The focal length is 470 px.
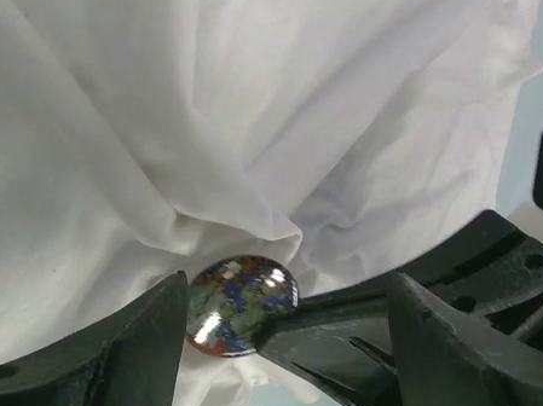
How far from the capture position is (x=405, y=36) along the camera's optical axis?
264 mm

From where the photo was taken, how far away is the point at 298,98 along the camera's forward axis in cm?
21.4

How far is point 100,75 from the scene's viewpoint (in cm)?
14.2

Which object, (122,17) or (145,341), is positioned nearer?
(145,341)

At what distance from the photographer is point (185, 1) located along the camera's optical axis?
0.15 metres

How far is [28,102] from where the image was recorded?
129 mm

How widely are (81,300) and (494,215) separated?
17.6cm

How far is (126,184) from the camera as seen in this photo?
15.4cm

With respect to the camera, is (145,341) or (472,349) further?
(145,341)

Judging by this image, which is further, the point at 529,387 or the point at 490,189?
the point at 490,189

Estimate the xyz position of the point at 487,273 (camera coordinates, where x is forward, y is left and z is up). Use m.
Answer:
(0.186, -0.088, -0.029)

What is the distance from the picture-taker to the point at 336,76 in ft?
0.75

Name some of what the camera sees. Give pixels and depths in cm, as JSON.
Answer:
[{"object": "brooch", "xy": [242, 305], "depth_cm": 17.1}]

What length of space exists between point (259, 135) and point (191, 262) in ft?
0.20

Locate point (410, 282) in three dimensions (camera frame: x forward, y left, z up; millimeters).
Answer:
(129, -39, -22)

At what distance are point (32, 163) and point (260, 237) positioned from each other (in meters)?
0.09

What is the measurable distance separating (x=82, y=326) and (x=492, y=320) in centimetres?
15.2

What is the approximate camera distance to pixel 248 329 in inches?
6.78
